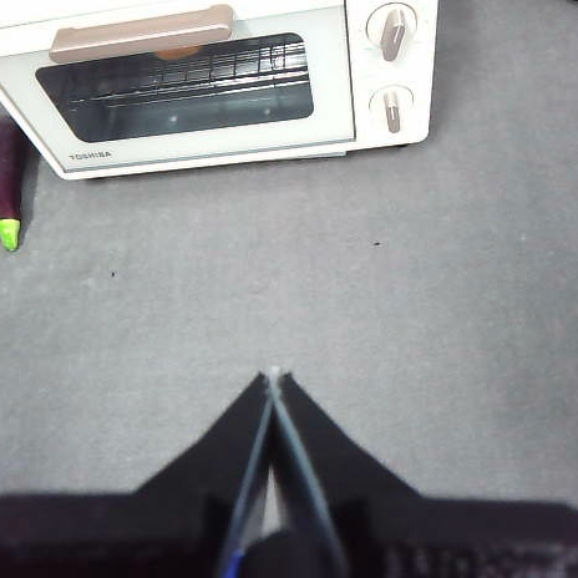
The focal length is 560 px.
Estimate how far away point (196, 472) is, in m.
0.084
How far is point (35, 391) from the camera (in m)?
0.480
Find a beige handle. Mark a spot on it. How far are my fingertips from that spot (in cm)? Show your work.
Where the fingertips would meet: pixel (277, 385), depth ≈ 13.4 cm
Beige handle: pixel (142, 34), depth ≈ 39.4 cm
Forward = object depth − fingertip depth = 39.4 − 13.4 = 26.0 cm
Right of the fingertips ≈ -9.4 cm
Down from the fingertips ≈ -19.6 cm
Straight-line distance = √(forward² + right² + down²) = √(26.0² + (-9.4)² + (-19.6)²) = 33.9 cm
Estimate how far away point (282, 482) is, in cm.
11.1
